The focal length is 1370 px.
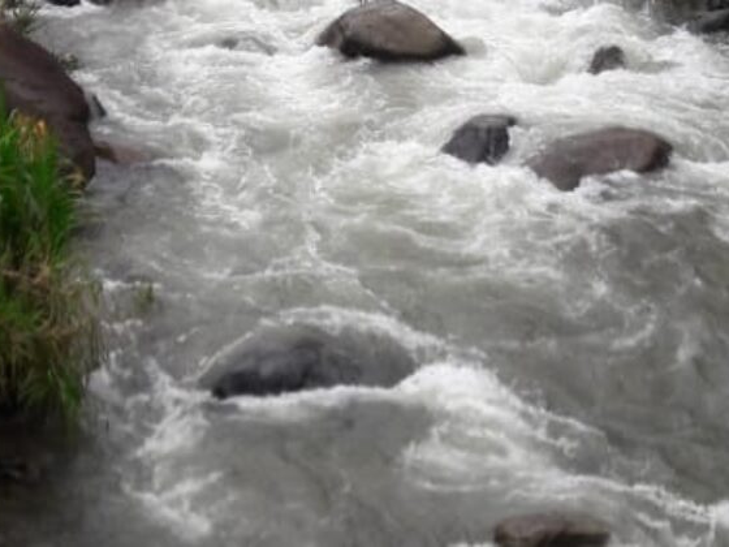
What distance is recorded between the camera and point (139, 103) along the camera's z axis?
9407 mm

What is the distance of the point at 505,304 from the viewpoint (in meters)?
6.96

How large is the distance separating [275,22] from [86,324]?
6.27m

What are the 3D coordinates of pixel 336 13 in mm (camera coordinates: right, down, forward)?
(-232, -2148, 11369)

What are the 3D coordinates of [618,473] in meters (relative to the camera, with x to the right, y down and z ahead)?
(1.04, 0.82, 5.68)

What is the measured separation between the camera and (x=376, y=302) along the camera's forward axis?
6.85 meters

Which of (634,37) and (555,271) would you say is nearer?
(555,271)

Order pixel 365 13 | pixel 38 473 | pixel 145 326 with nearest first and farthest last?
1. pixel 38 473
2. pixel 145 326
3. pixel 365 13

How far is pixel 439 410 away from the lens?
19.7ft

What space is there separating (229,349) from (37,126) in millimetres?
1342

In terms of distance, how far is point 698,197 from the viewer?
27.1 feet

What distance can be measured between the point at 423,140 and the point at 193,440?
366cm

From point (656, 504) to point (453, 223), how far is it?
8.82 feet

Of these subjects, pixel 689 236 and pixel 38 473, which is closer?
pixel 38 473

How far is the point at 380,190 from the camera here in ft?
26.9

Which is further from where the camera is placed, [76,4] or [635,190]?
[76,4]

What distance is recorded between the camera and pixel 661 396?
6.30m

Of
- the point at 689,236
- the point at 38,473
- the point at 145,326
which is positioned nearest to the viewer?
the point at 38,473

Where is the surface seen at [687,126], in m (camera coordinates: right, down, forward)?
(2.13, -0.97, 9.17)

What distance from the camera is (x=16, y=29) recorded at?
8.80 m

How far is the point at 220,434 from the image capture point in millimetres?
5767

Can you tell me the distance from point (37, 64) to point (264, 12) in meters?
3.66

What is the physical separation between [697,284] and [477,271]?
1.15m
